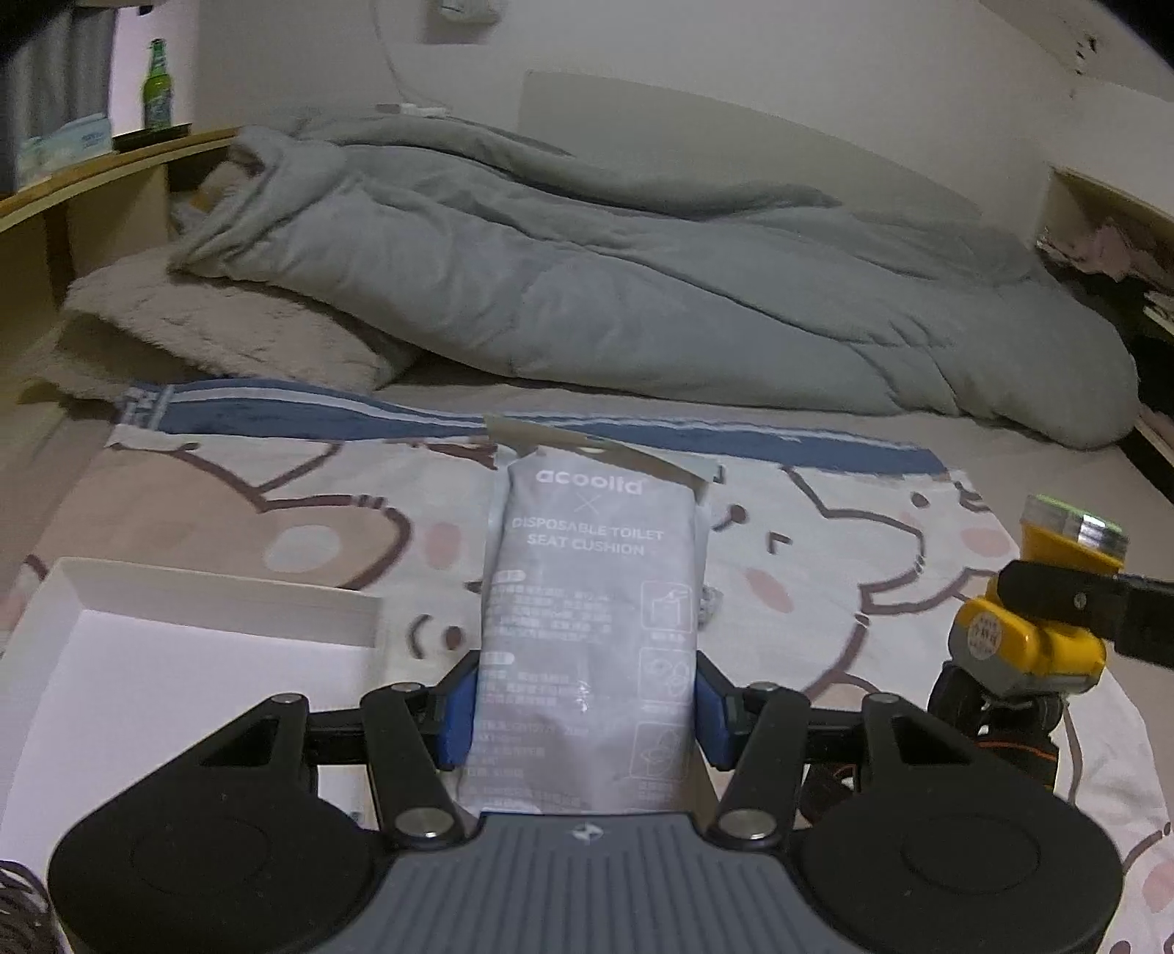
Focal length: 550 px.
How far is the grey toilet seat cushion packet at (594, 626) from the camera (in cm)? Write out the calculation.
Physical size ≈ 5.8 cm
Endpoints: (482, 616), (696, 635)
Apparent size = √((696 − 482)² + (635 − 616)²) = 215 px
Depth = focal length × physical size ÷ apparent size = 550 × 5.8 ÷ 215 = 14.8 cm
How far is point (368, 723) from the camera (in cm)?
8.8
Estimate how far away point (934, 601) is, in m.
0.437
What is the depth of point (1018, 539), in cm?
53.0
